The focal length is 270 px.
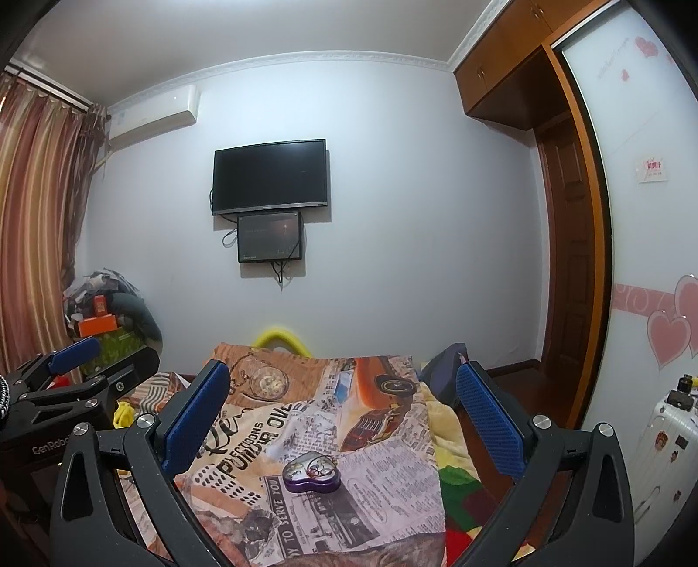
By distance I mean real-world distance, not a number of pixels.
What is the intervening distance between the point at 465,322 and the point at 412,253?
626 mm

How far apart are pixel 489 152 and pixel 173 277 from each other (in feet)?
8.049

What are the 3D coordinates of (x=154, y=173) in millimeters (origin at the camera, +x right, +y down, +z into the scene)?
(-1369, -843, 1500)

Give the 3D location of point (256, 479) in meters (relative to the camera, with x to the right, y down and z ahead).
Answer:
(-0.158, 0.356, 0.394)

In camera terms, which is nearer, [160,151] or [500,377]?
[160,151]

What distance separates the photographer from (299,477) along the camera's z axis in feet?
1.293

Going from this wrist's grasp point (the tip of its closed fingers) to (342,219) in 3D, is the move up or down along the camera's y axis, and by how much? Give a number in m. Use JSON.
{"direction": "up", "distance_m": 0.460}

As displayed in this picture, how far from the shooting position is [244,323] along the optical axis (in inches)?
65.34

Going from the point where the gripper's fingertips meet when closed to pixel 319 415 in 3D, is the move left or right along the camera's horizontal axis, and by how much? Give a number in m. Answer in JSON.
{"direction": "left", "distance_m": 0.053}

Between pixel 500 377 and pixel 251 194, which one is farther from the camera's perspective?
pixel 500 377

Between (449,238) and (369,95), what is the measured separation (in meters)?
1.158

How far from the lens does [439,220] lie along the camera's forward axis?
1.657 meters

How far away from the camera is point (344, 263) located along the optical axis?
1652mm

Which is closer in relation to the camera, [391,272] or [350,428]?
[350,428]

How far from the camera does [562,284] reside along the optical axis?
151.4 cm

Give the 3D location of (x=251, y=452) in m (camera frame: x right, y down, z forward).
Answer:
(-0.180, 0.334, 0.453)

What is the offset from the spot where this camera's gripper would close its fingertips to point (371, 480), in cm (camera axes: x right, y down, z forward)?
(5.5, 31.5, 27.2)

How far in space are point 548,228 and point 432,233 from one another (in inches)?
41.55

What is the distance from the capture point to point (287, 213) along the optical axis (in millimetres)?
1527

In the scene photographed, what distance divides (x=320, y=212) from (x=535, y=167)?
5.937ft

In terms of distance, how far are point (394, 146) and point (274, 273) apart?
1139mm

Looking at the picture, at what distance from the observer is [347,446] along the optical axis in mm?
515

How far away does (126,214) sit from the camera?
151.1cm

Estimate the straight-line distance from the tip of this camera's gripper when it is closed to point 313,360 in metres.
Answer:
1.058

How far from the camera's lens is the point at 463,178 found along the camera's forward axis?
64.32 inches
